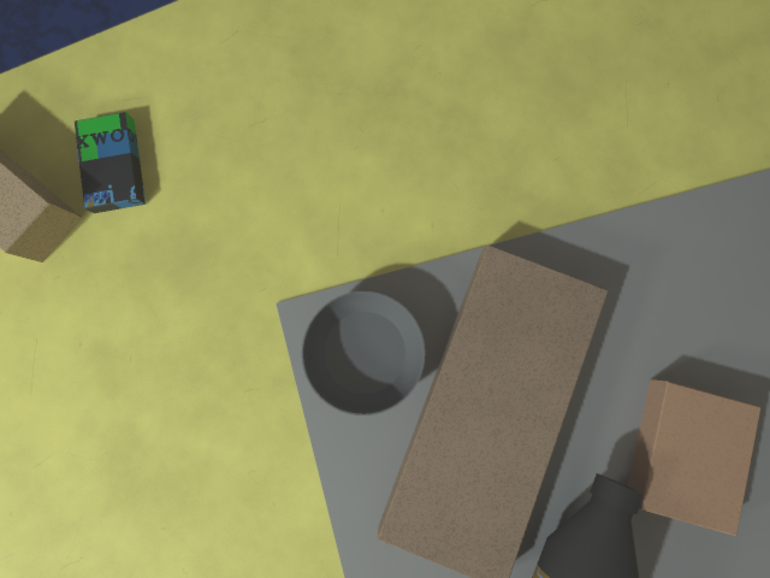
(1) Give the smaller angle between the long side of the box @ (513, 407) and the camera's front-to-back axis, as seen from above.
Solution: 22 deg
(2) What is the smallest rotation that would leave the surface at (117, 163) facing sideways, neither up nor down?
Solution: 90 deg
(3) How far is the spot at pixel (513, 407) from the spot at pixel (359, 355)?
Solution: 11.2 centimeters
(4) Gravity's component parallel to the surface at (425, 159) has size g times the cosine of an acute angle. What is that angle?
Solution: 90 deg
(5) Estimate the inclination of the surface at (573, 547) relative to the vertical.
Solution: 33 deg
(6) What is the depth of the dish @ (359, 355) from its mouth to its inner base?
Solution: 2.6 centimeters
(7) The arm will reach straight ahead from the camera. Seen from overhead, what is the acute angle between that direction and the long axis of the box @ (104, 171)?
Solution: 9 deg
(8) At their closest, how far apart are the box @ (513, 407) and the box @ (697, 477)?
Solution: 5.8 centimeters
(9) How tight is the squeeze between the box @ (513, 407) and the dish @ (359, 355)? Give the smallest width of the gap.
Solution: 1.1 centimeters
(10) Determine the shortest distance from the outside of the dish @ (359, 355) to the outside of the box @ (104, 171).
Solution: 15.8 centimeters
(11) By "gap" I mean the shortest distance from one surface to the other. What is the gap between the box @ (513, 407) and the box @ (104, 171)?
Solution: 24.7 centimeters
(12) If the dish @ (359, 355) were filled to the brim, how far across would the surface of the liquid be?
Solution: 8.1 centimeters
